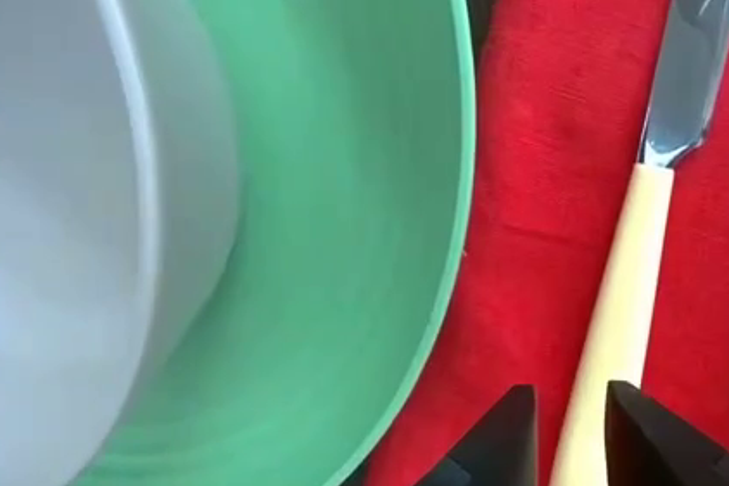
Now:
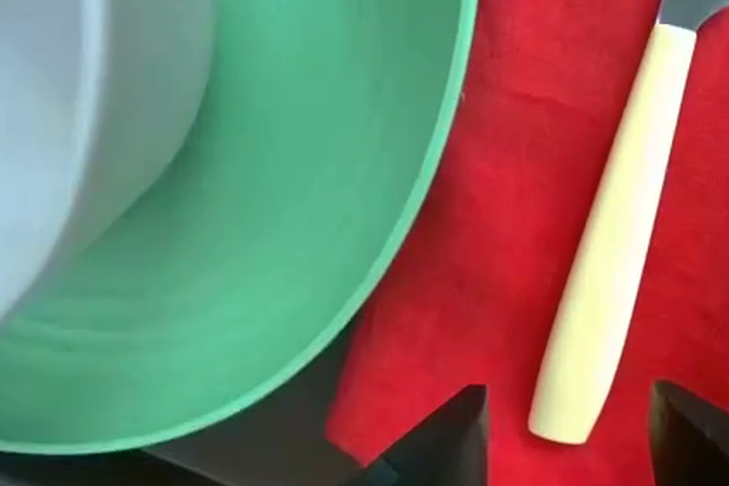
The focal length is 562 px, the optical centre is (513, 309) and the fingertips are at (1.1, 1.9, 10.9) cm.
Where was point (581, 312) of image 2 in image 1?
[585, 418]
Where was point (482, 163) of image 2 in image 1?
[489, 291]
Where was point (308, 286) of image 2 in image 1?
[337, 401]
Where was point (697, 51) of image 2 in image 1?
[675, 184]
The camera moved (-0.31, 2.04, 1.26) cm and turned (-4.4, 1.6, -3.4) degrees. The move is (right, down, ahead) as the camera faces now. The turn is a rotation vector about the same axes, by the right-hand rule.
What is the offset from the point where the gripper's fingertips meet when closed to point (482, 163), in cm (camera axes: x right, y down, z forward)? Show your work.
Same point in image 1: (489, 291)
Lens distortion: small
Corrected for the turn = (489, 291) rotated by (4.4, -1.6, 3.4) degrees = (475, 246)
Disparity in y = 246 - 163 = 83 px
Pixels from centre = 246 - 309 = -63 px
Depth = (focal length * move down - pixels from centre * move ahead) / disparity = (562 * 2.04 - (-63) * 1.26) / 83 = (1146.48 - (-79.38)) / 83 = 1225.86 / 83 = 14.8 cm
Right of the camera = (x - centre x) * depth / focal length = (482 - 513) * 14.8 / 562 = -0.8 cm
Down from the camera = (y - centre y) * depth / focal length = (163 - 309) * 14.8 / 562 = -3.8 cm
Offset = (right, down, depth) - fingertips = (-0.8, -3.8, 14.8) - (1.1, 1.9, 10.9) = (-1.9, -5.7, 3.9) cm
Between the fingers? no
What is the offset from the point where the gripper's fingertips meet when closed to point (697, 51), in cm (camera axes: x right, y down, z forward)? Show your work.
Same point in image 1: (675, 184)
Lens distortion: small
Corrected for the turn = (675, 184) rotated by (4.4, -1.6, 3.4) degrees = (670, 149)
Disparity in y = 149 - 51 = 98 px
Pixels from centre = 149 - 309 = -160 px
Depth = (focal length * move down - pixels from centre * move ahead) / disparity = (562 * 2.04 - (-160) * 1.26) / 98 = (1146.48 - (-201.6)) / 98 = 1348.08 / 98 = 13.8 cm
Right of the camera = (x - centre x) * depth / focal length = (697 - 513) * 13.8 / 562 = 4.5 cm
Down from the camera = (y - centre y) * depth / focal length = (51 - 309) * 13.8 / 562 = -6.3 cm
Offset = (right, down, depth) - fingertips = (4.5, -6.3, 13.8) - (1.1, 1.9, 10.9) = (3.4, -8.2, 2.9) cm
Between the fingers? no
